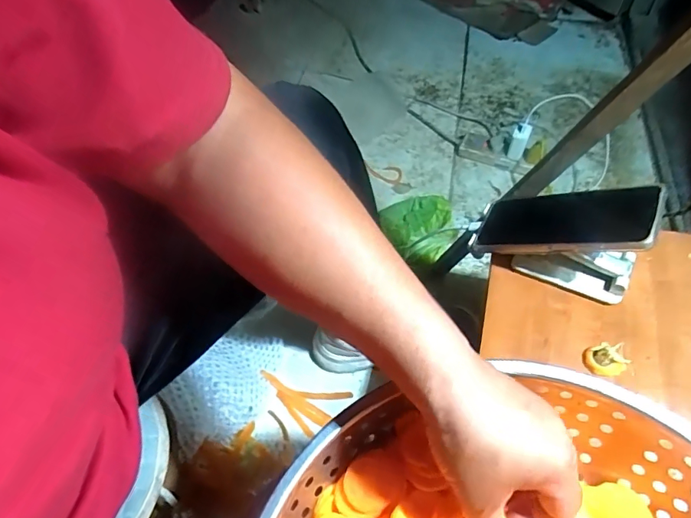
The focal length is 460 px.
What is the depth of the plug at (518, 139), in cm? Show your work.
Endpoints: (526, 122), (510, 159)
Actual size ~ 8.0 cm
Size in pixels = sqrt((526 - 510)**2 + (159 - 122)**2) = 40 px
Distance from the camera = focal length * actual size / size in pixels = 460 * 8.0 / 40 = 92.0 cm
